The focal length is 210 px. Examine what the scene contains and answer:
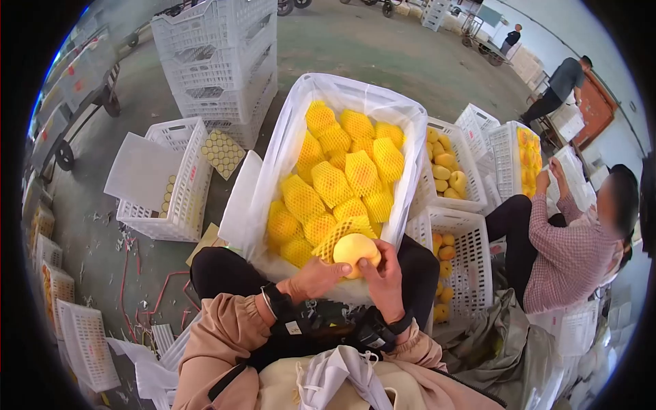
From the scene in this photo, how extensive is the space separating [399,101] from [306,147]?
28.2cm

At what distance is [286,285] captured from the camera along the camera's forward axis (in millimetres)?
312

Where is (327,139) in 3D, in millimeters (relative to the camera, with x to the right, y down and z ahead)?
(-30, -184, 576)

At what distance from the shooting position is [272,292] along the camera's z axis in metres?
0.310

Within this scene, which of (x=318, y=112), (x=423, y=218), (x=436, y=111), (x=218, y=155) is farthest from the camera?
(x=436, y=111)

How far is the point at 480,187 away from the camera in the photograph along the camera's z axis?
0.782 m

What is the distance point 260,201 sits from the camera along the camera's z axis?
1.528 feet

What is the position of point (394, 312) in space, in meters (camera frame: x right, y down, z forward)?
(0.094, 0.181, 0.306)

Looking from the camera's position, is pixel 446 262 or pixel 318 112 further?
pixel 446 262

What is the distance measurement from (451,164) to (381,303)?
79.7 cm

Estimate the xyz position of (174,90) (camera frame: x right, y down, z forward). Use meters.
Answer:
(-0.678, -0.470, 0.565)

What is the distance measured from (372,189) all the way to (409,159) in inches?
4.99

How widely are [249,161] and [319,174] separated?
0.192m

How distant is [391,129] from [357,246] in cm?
40.0

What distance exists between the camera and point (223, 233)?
0.430 meters

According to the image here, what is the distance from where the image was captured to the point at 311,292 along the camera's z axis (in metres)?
0.322

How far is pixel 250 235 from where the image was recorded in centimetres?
45.2

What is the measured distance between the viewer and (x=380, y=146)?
0.539 metres

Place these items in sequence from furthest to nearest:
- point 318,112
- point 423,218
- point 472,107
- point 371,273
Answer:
point 472,107, point 423,218, point 318,112, point 371,273

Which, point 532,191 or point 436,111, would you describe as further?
point 436,111

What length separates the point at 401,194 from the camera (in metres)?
0.512

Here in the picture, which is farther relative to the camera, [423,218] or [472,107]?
[472,107]

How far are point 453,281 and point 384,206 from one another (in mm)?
625
